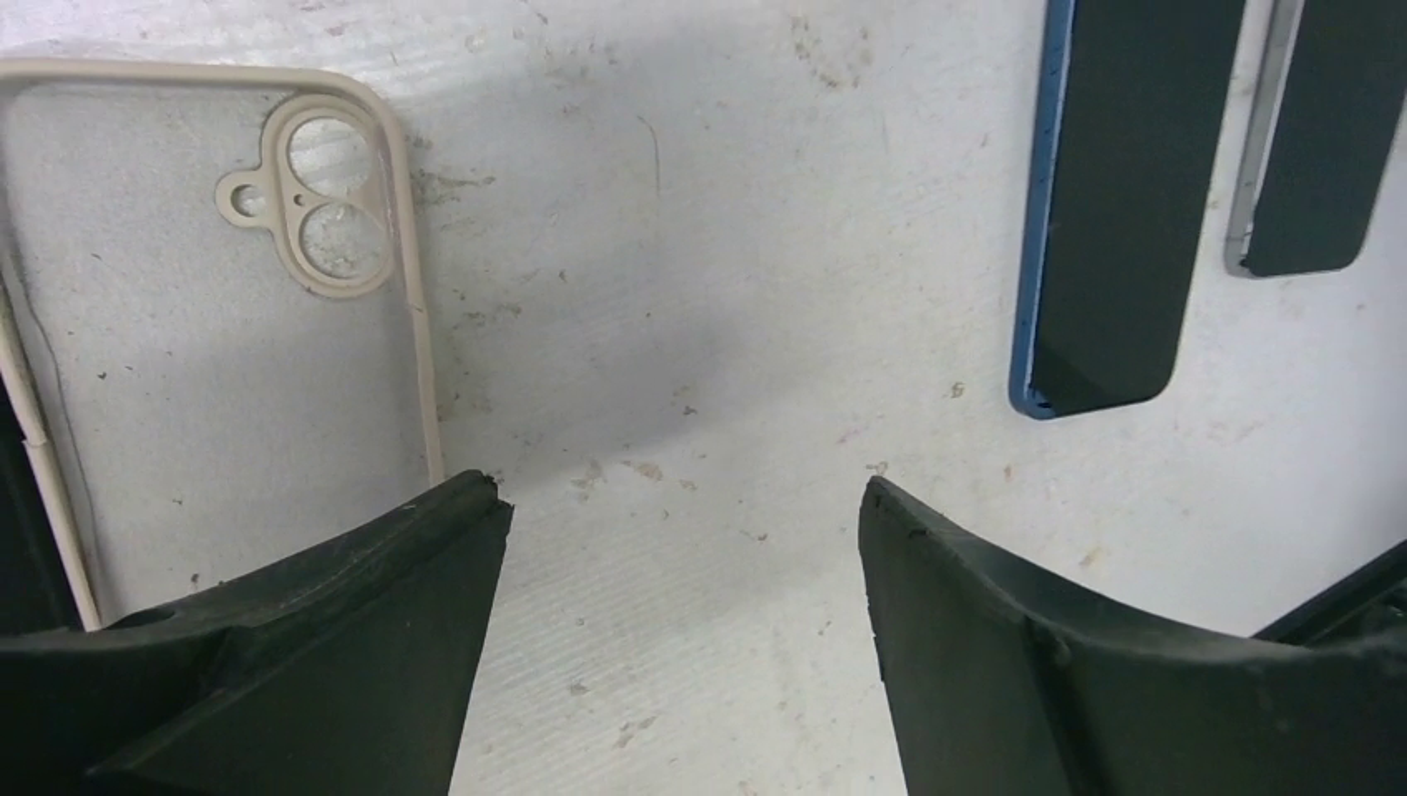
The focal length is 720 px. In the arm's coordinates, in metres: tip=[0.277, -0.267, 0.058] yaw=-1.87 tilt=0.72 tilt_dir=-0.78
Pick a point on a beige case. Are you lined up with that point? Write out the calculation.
Beige case: pixel (218, 372)
Going straight down, the gripper lands at: (612, 423)
Gap right in the picture ≈ -0.089 m
Gap up in the picture ≈ 0.021 m
Picture right, in the arm's axes = (cos(yaw), sin(yaw)) = (cos(-1.87), sin(-1.87)) = (-0.295, -0.956)
Picture up, in the arm's axes = (-sin(yaw), cos(yaw)) = (0.956, -0.295)
Move = gap right * picture right + gap up * picture up = -0.089 * (-0.295, -0.956) + 0.021 * (0.956, -0.295) = (0.046, 0.079) m
New position = tip + move = (0.277, -0.267) + (0.046, 0.079) = (0.323, -0.188) m
Length of the move = sqrt(0.046^2 + 0.079^2) = 0.091 m
Lined up (within 0.02 m)? 0.091 >= 0.02, so no
